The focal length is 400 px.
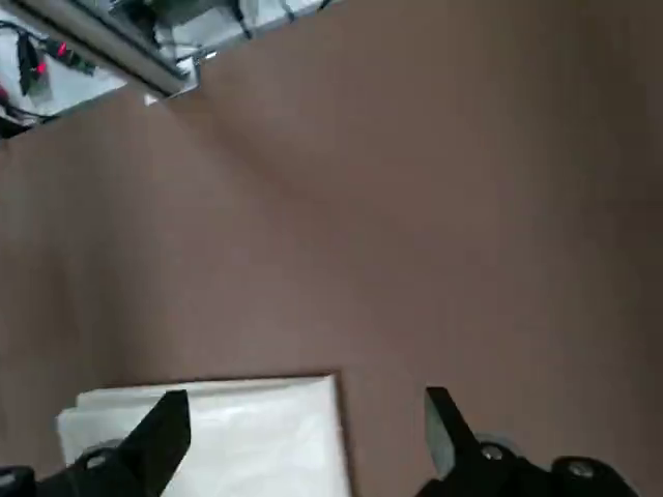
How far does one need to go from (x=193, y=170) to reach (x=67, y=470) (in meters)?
0.444

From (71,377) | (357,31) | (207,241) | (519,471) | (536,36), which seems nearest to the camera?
(519,471)

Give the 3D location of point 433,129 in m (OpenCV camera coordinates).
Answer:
(0.106, -0.127, 0.421)

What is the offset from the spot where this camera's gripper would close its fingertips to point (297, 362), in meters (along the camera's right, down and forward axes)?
(-0.031, 0.072, 0.296)

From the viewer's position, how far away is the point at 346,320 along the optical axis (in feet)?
1.440

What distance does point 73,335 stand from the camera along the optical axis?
53.7 centimetres

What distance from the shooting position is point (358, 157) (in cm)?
44.2

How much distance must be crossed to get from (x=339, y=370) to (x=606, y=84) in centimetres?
39.0

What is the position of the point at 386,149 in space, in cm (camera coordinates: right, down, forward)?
(5.8, -10.9, 43.4)

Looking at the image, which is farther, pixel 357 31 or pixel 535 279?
pixel 357 31

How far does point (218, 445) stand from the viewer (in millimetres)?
466

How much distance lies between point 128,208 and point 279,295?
9.37 inches

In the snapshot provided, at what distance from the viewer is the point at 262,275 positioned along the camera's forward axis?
1.531 ft

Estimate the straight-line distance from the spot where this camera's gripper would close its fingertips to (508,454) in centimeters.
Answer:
7.9

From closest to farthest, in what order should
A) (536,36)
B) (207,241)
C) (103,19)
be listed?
(103,19), (536,36), (207,241)

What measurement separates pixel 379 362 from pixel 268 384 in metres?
0.129

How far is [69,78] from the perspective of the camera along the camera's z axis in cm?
55.3

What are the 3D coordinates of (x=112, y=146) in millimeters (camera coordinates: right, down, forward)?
(-294, -139, 531)

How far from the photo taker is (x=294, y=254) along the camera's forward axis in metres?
0.457

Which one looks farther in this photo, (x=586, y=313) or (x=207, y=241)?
(x=207, y=241)

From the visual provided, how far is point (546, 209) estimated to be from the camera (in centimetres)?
39.0

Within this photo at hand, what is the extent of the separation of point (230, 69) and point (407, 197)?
0.270m

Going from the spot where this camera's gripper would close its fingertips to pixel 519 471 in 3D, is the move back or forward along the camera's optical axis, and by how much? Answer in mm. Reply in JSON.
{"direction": "back", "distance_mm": 64}

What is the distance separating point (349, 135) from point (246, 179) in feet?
0.437

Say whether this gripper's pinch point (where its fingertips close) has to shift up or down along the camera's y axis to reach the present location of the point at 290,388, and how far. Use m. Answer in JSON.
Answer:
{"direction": "down", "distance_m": 0.098}

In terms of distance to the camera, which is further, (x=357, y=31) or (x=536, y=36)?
(x=357, y=31)

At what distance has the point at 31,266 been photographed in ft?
1.840
